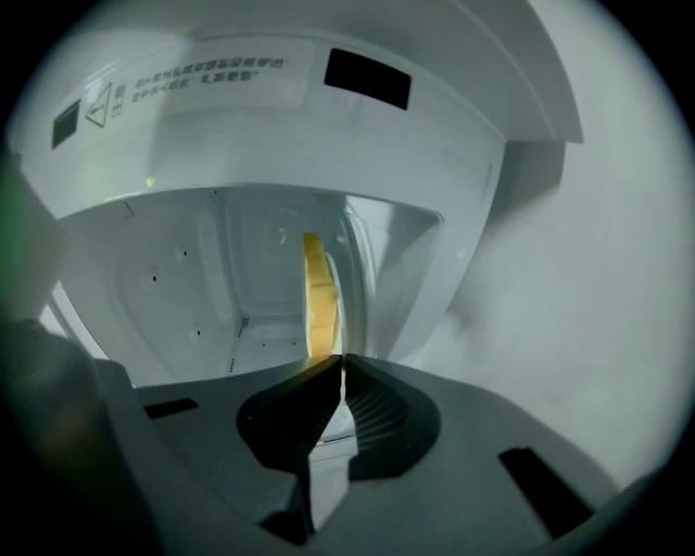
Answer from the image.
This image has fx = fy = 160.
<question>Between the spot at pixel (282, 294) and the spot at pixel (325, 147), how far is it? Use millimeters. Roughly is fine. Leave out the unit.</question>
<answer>343</answer>
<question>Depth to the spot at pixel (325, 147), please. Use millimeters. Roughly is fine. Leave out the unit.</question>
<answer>35</answer>
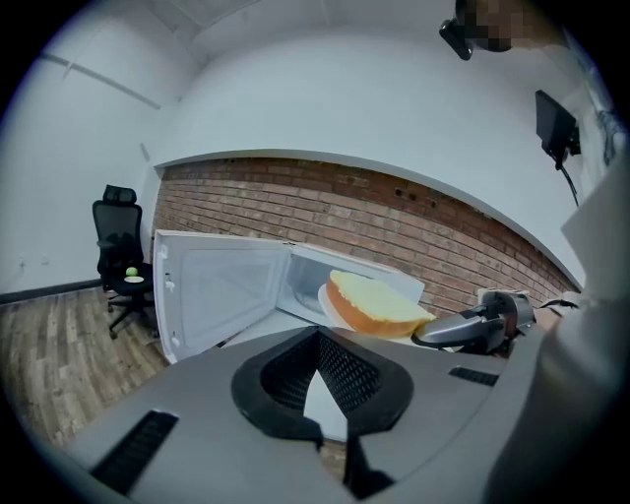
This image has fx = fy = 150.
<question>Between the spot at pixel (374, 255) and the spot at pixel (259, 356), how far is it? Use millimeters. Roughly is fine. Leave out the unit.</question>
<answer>718</answer>
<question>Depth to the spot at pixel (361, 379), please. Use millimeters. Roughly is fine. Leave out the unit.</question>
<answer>61</answer>
